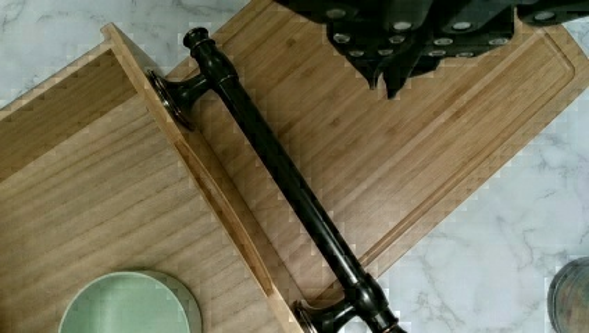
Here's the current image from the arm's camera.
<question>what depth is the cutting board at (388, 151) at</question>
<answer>42.4 centimeters</answer>
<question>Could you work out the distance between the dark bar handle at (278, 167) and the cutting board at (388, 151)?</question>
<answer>12.6 centimeters</answer>
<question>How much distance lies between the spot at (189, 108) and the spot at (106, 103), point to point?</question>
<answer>9.8 centimeters</answer>
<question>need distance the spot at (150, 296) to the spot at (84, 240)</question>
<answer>8.5 centimeters</answer>
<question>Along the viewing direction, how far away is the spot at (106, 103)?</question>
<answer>41.3 centimeters</answer>
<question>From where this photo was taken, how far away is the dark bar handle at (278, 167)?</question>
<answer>35.5 centimeters</answer>
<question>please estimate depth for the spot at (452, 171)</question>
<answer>41.9 centimeters</answer>
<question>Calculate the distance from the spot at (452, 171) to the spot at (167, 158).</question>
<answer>27.8 centimeters</answer>
